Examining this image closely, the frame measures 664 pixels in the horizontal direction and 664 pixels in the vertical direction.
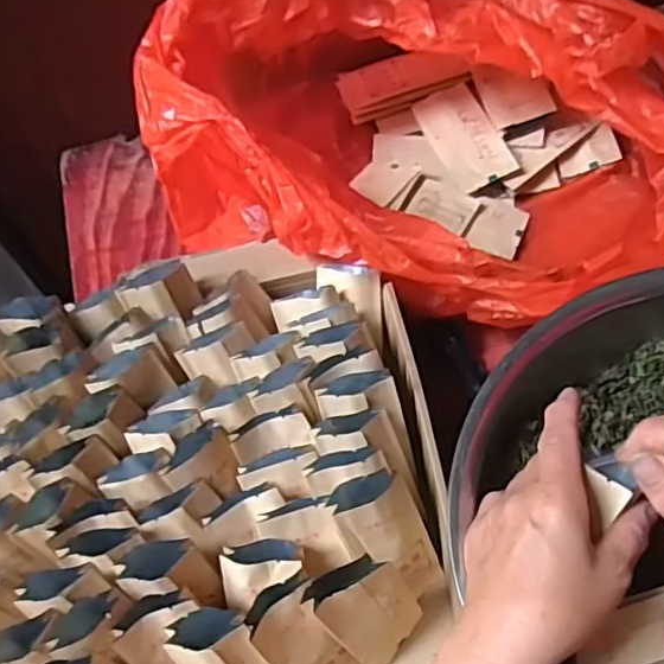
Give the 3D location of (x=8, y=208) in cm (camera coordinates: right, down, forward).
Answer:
(-31.3, -11.2, 75.4)

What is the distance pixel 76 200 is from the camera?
2.240 feet

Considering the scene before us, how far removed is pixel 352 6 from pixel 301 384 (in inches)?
11.97

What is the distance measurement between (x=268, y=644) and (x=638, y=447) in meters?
0.226

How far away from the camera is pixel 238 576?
400mm

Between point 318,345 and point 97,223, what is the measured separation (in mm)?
300

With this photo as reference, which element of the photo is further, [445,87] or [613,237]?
[445,87]

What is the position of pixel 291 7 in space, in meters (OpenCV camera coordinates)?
(-0.026, -0.220, 0.554)

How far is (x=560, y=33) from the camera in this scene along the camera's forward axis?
50.3cm

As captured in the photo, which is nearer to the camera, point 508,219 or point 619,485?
point 619,485

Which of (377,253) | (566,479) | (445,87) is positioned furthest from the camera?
(445,87)

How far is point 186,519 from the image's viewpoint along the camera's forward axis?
41.9 cm

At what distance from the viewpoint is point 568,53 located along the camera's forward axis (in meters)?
0.517

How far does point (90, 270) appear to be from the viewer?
637 millimetres

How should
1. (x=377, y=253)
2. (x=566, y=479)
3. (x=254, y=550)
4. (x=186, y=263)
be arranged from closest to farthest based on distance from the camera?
(x=566, y=479) < (x=254, y=550) < (x=377, y=253) < (x=186, y=263)

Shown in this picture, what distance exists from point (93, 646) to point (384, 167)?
0.445 meters

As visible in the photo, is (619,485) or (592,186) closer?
(619,485)

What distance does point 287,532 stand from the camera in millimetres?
417

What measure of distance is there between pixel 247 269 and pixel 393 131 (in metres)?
0.222

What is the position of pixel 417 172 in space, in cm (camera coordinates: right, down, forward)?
(7.4, -12.8, 62.2)

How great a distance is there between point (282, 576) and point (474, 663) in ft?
0.434

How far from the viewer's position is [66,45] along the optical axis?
750 millimetres

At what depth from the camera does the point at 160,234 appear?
655mm
